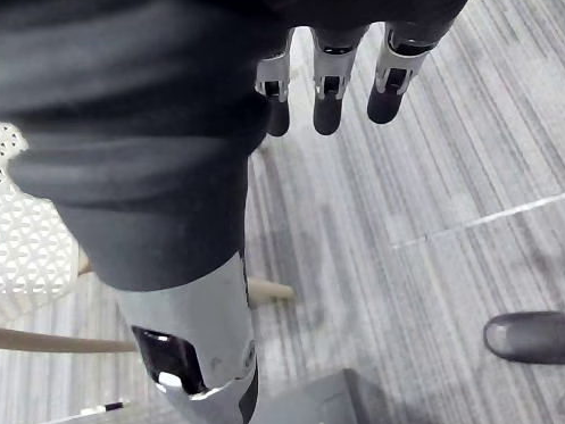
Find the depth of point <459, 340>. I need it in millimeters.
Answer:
Depth: 527 mm.
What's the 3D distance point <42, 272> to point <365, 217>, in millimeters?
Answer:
513 mm
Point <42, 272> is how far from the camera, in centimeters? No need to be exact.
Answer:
I'd say 30 cm.
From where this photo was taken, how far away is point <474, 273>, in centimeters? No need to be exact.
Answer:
Point <474, 273> sits about 54 cm away.
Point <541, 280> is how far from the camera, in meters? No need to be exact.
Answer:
0.50 m from the camera.
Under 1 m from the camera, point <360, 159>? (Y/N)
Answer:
Y.
